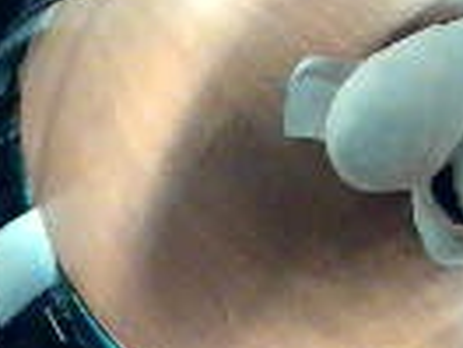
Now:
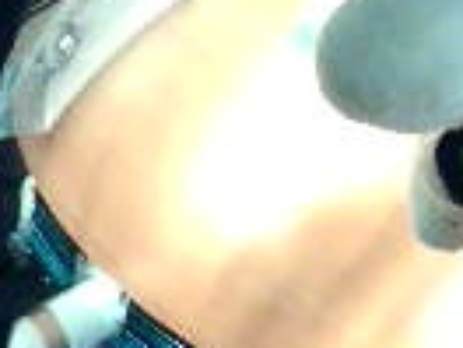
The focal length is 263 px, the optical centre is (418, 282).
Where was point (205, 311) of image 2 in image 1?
[114, 298]
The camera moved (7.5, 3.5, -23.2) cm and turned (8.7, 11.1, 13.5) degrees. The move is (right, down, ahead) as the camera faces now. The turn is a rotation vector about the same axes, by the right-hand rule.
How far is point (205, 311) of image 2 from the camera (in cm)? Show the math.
Same point in image 1: (114, 298)
Lens distortion: too large to triangulate
Depth ≈ 29.3 cm
